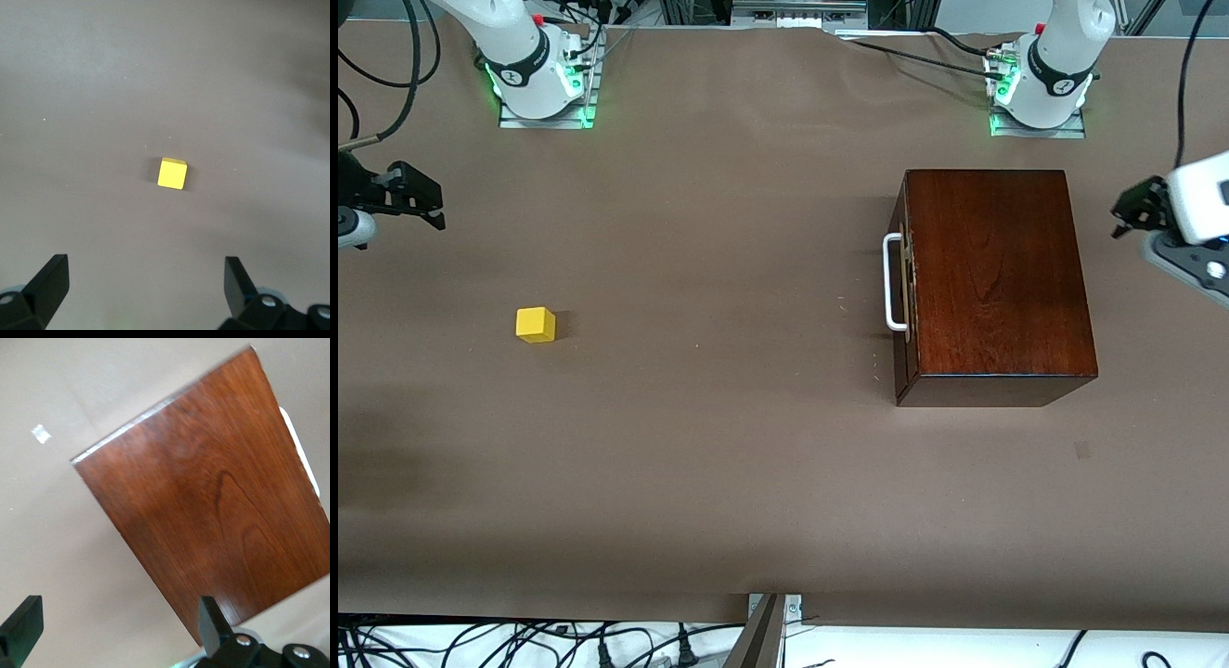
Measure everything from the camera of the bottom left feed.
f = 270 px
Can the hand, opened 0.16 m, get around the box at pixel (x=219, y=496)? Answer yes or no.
No
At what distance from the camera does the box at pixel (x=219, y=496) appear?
35.0 cm
